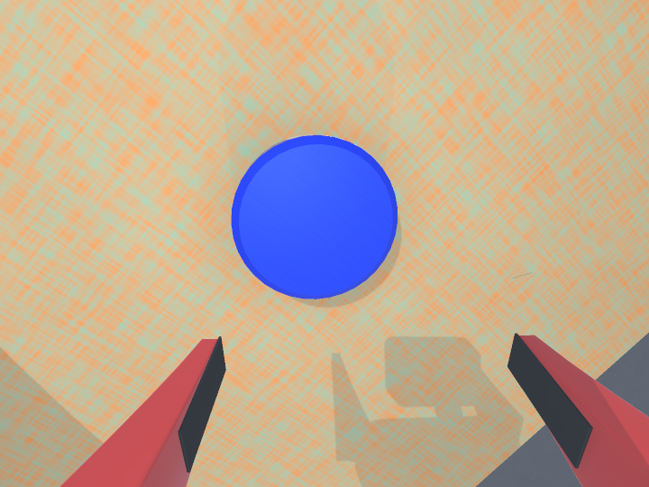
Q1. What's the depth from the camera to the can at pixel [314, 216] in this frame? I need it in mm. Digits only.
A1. 180

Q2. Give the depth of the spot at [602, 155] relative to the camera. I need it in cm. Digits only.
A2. 23.1

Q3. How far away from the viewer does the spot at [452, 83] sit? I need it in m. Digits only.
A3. 0.205

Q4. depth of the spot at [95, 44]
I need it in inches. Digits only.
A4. 6.9

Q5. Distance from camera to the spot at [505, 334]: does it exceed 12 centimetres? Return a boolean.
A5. true

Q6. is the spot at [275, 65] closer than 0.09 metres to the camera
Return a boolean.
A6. false

